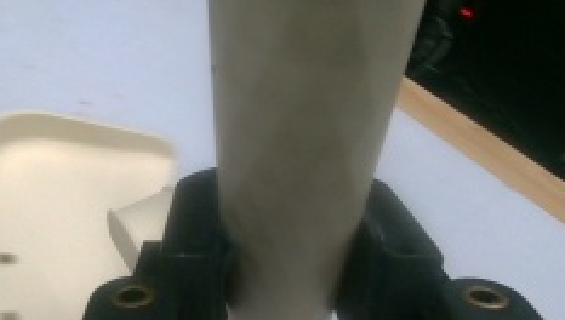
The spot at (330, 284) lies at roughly 90 millimetres from the camera.
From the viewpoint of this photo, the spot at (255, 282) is 87 millimetres away.
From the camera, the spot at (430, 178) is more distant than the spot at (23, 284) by 161 millimetres.
